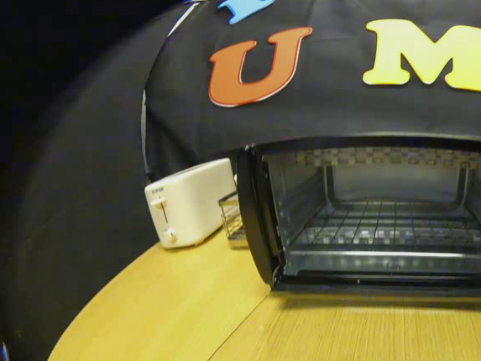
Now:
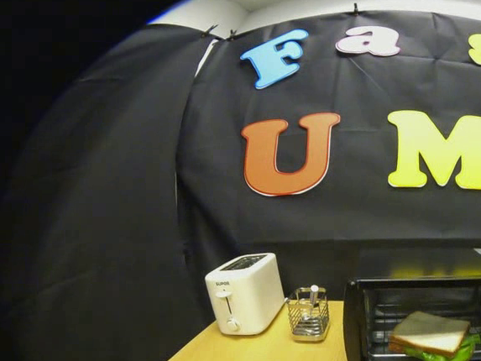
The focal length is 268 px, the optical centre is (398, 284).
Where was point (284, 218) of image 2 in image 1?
[246, 125]
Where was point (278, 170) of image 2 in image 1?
[242, 81]
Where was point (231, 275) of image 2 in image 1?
[168, 181]
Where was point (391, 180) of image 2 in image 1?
[366, 77]
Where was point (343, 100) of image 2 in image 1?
[318, 16]
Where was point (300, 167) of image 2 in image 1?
[265, 75]
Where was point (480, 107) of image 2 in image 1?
[477, 21]
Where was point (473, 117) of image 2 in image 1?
[469, 28]
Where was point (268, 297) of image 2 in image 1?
[208, 203]
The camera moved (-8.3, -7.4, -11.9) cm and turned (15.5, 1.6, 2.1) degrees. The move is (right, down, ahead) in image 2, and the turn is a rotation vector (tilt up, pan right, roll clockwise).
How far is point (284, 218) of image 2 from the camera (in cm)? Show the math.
Match in image 1: (246, 125)
Lens distortion: too large to triangulate
Depth ≈ 66.2 cm
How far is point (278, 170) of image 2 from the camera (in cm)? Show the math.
Match in image 1: (242, 81)
Lens distortion: too large to triangulate
Depth ≈ 63.2 cm
